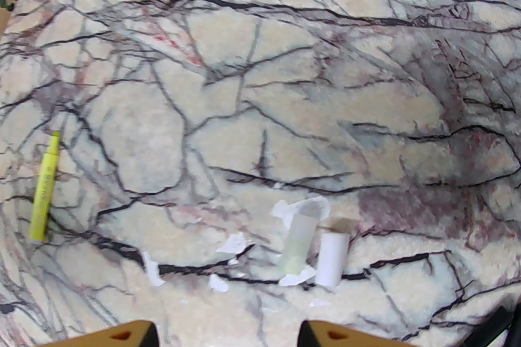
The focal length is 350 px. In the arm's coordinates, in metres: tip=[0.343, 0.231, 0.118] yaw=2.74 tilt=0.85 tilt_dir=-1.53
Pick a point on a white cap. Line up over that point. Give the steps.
White cap: pixel (334, 244)
Going straight down, the gripper lands at: (320, 269)
Error right in the picture ~ 0.008 m
Error up in the picture ~ 0.013 m
Picture right, in the arm's axes = (cos(yaw), sin(yaw)) = (cos(2.74), sin(2.74)) = (-0.920, 0.391)
Picture up, in the arm's axes = (-sin(yaw), cos(yaw)) = (-0.391, -0.920)
Move = error right * picture right + error up * picture up = 0.008 * (-0.920, 0.391) + 0.013 * (-0.391, -0.920) = (-0.012, -0.009) m
New position = tip + move = (0.343, 0.231) + (-0.012, -0.009) = (0.331, 0.222) m
Distance to move = sqrt((-0.012)**2 + (-0.009)**2) = 0.015 m
Lined up before moving (within 0.02 m)? 0.015 < 0.02, so yes
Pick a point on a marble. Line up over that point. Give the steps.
Marble: pixel (380, 43)
Going straight down, the gripper lands at: (320, 269)
Error right in the picture ~ 0.050 m
Error up in the picture ~ 0.138 m
Picture right, in the arm's axes = (cos(yaw), sin(yaw)) = (cos(2.74), sin(2.74)) = (-0.920, 0.391)
Picture up, in the arm's axes = (-sin(yaw), cos(yaw)) = (-0.391, -0.920)
Move = error right * picture right + error up * picture up = 0.050 * (-0.920, 0.391) + 0.138 * (-0.391, -0.920) = (-0.100, -0.107) m
New position = tip + move = (0.343, 0.231) + (-0.100, -0.107) = (0.243, 0.124) m
Distance to move = sqrt((-0.100)**2 + (-0.107)**2) = 0.146 m
Lined up before moving (within 0.02 m)? 0.146 >= 0.02, so no
